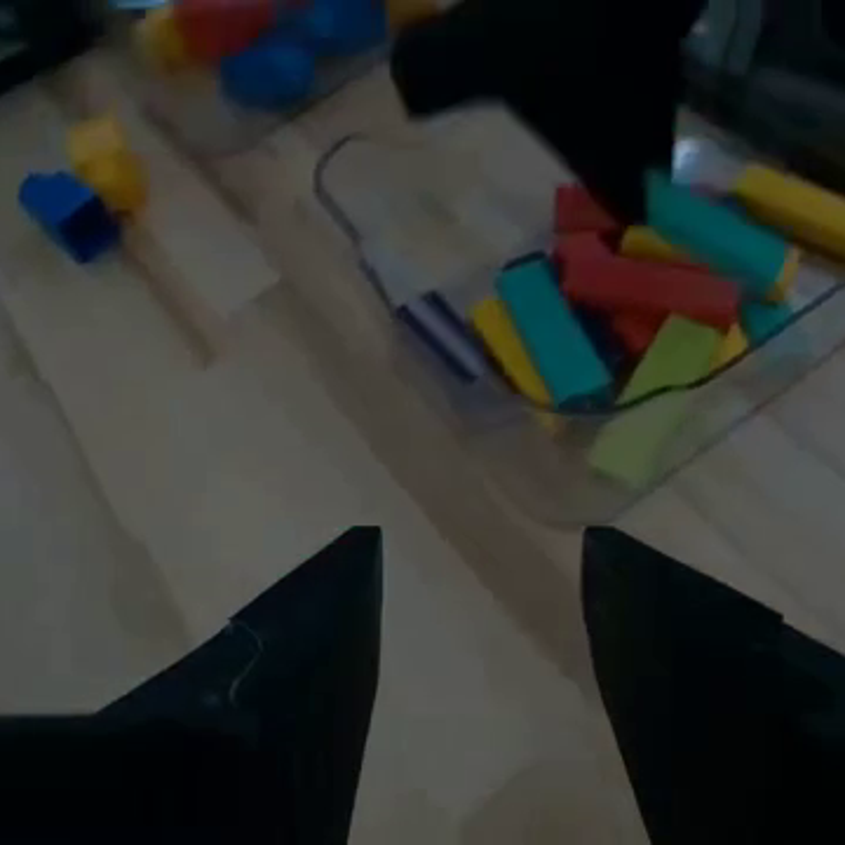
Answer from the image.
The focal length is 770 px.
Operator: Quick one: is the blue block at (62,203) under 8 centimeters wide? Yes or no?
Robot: Yes
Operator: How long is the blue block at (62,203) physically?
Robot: 5.9 centimeters
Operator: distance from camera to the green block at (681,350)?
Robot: 32.2 centimeters
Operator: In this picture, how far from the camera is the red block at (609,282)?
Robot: 34.3 centimeters
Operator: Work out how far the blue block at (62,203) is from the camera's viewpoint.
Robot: 42.8 centimeters
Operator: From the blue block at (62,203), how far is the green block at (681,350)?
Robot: 34.3 centimeters
